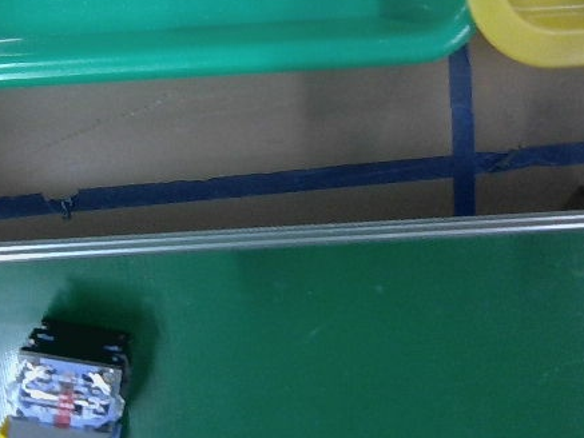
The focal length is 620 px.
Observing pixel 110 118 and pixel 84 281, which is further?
pixel 110 118

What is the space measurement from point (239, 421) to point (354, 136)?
0.132m

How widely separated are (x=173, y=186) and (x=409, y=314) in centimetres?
11.8

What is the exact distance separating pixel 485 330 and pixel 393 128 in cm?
9.9

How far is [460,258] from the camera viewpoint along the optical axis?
225 mm

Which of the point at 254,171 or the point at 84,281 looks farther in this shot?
the point at 254,171

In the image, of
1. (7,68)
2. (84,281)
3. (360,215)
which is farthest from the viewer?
(360,215)

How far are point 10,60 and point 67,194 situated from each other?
0.206 ft

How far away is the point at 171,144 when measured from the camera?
273 mm

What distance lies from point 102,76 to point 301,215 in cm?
10.5

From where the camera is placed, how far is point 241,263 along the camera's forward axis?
0.714 ft

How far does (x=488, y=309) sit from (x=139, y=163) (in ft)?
0.512

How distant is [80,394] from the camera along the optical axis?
20.4 cm

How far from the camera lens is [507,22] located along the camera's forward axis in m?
0.249

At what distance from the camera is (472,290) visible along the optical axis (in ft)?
0.748

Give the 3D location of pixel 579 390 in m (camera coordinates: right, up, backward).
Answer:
(0.108, -0.065, -0.240)

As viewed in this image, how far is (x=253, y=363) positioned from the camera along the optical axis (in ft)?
0.739

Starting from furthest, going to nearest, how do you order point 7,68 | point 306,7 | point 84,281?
point 306,7
point 7,68
point 84,281

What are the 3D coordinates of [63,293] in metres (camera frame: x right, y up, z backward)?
(-0.080, -0.026, -0.213)

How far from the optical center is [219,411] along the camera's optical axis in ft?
0.746

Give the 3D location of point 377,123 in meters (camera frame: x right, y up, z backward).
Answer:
(0.038, 0.042, -0.281)

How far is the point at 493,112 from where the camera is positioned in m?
0.285
